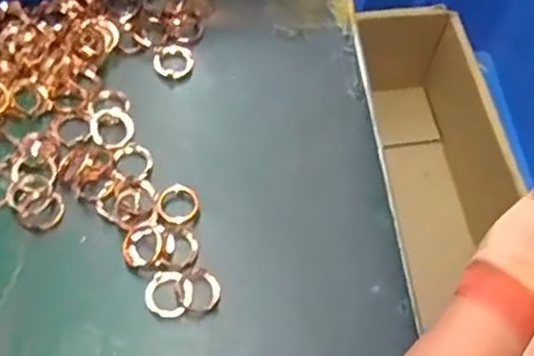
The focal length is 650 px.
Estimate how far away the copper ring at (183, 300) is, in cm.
40.5
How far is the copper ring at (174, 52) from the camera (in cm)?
49.2
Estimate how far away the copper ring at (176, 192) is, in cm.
43.1
